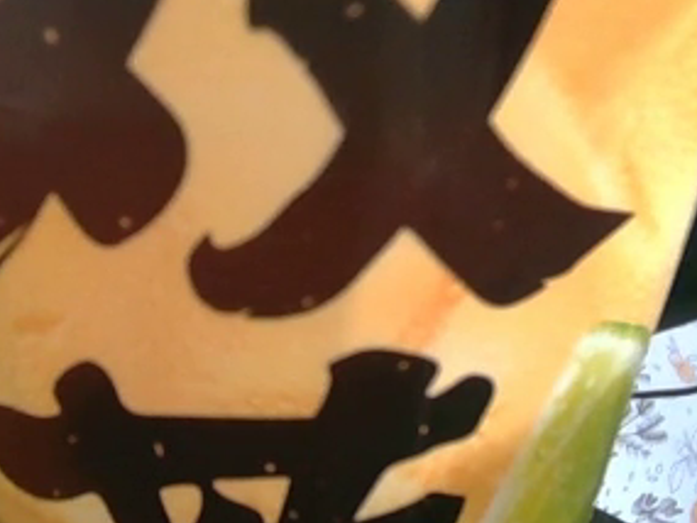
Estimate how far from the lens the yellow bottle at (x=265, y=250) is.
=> About 5.8 cm
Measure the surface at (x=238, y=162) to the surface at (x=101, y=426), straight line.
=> About 2.2 cm
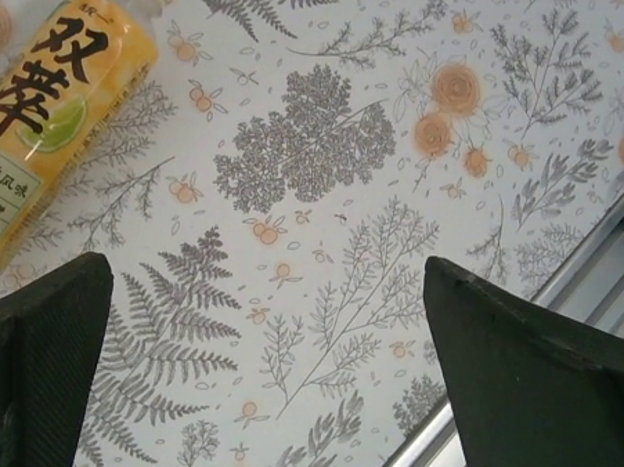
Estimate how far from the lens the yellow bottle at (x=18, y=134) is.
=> About 25.5 cm
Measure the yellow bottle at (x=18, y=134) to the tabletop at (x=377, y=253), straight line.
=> About 23.4 cm
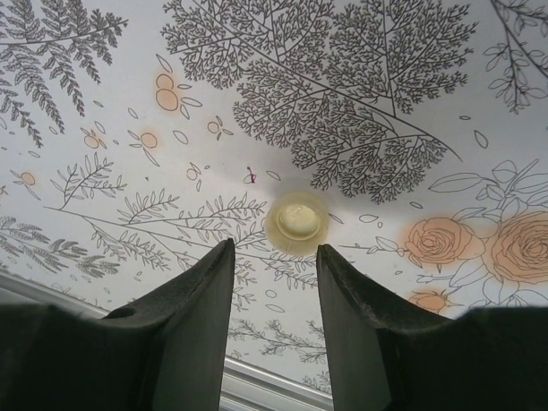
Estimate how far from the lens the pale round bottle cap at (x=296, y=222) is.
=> About 16.5 cm
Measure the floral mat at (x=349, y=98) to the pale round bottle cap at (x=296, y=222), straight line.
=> About 6.0 cm
